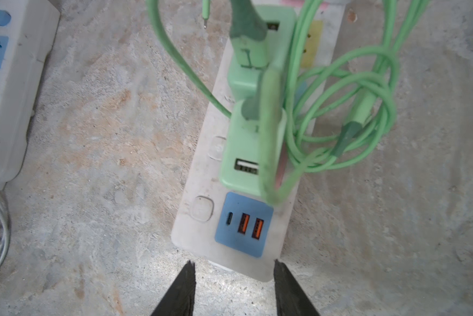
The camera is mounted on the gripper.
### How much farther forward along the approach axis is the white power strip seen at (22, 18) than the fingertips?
Approx. 16.5 cm

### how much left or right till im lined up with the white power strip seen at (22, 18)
Left: 20.5 cm

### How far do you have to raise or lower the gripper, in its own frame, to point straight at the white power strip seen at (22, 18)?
Up: 13.2 cm

